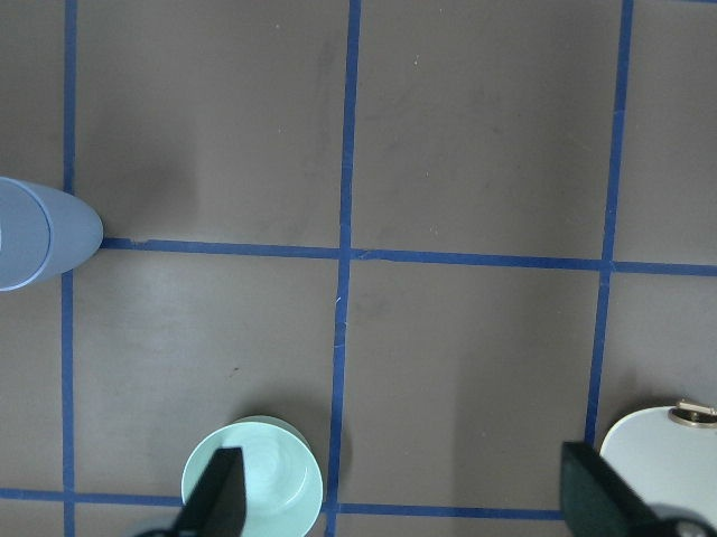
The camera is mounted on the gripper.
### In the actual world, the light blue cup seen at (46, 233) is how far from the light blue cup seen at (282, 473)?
Around 28.3 centimeters, point to point.

